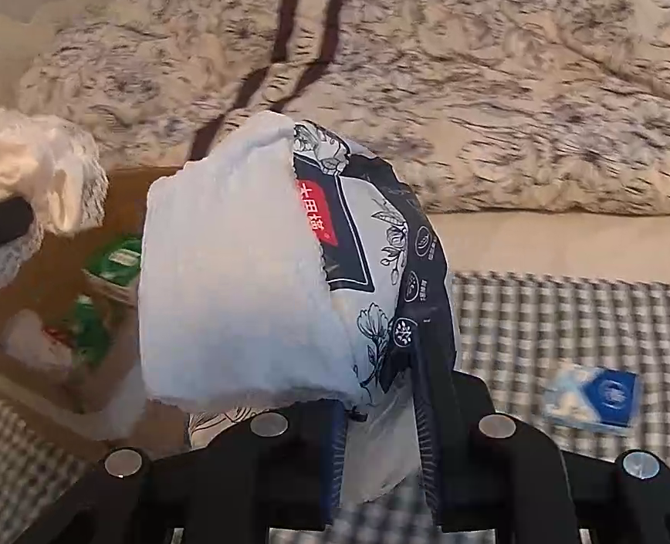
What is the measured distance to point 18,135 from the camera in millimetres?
181

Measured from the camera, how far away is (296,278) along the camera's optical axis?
0.352 feet

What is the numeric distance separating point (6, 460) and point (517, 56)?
2.979 feet

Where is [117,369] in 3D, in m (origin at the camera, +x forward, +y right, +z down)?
(0.293, -0.146, 0.069)

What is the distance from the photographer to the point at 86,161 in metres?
0.207

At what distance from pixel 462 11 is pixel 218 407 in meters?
0.833

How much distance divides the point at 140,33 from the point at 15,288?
0.668 m

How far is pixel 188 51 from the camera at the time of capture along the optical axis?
2.815ft

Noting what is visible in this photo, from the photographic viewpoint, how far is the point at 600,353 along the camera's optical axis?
1.192 ft

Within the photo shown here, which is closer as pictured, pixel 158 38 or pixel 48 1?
pixel 158 38

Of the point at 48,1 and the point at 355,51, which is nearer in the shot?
the point at 355,51

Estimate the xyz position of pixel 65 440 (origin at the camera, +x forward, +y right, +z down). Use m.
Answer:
(0.344, -0.231, 0.150)

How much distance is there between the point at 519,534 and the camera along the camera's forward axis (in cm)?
5.4

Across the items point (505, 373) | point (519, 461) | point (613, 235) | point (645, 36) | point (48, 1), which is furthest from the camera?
point (48, 1)

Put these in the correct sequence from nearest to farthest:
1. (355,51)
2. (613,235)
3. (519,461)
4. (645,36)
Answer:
(519,461)
(613,235)
(645,36)
(355,51)

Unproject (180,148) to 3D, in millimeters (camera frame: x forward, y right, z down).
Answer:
(702, -246, -187)

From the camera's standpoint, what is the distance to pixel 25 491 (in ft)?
1.199

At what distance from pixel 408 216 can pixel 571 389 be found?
279 mm

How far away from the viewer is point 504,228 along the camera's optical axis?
1.734 feet

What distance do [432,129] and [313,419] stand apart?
0.554 meters

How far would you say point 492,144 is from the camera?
0.528 meters

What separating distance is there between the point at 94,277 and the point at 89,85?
1.791 feet

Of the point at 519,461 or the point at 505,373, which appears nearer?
the point at 519,461
